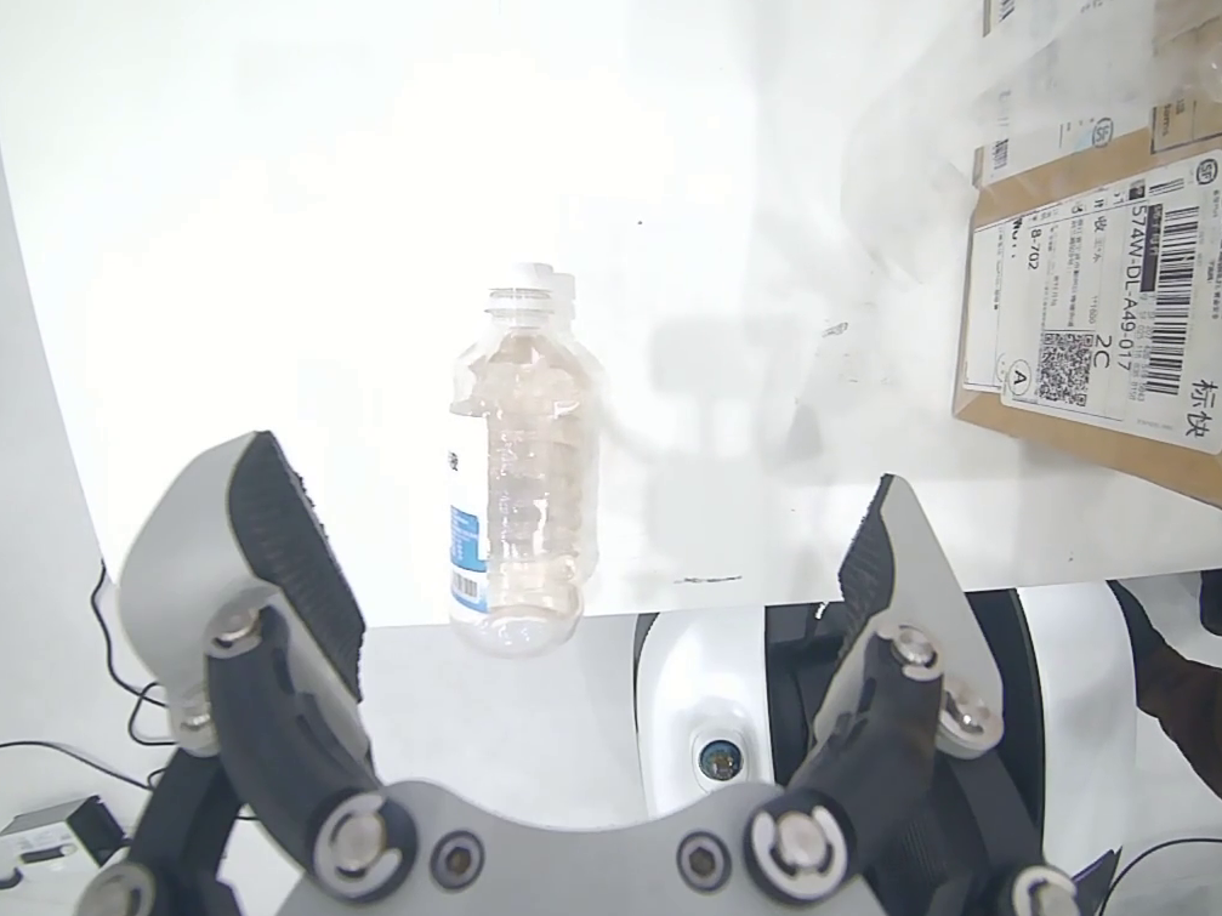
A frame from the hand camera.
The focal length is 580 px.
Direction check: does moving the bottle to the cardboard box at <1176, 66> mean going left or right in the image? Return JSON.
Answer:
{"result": "right"}
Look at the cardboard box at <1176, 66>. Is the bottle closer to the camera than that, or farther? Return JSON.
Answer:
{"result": "farther"}
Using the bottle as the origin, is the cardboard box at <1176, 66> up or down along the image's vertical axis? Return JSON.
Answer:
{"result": "up"}
